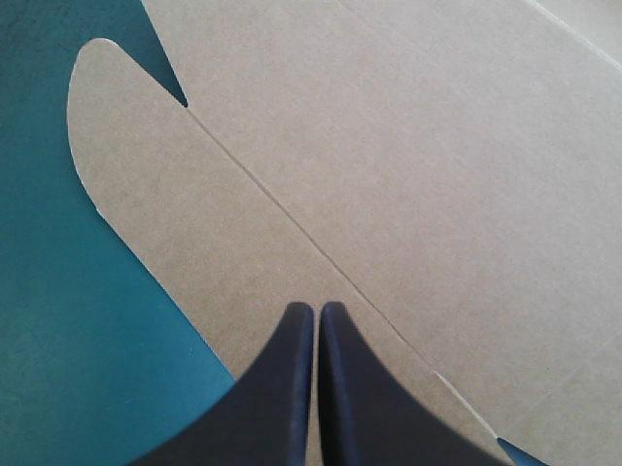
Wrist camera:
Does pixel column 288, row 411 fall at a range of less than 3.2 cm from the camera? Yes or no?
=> No
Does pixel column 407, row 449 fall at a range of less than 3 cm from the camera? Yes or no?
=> No
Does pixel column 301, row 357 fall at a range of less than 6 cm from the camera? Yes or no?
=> No
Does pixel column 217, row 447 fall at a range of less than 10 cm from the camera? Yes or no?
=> Yes
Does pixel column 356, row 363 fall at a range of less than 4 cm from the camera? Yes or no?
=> No
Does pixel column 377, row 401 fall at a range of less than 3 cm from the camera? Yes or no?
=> No
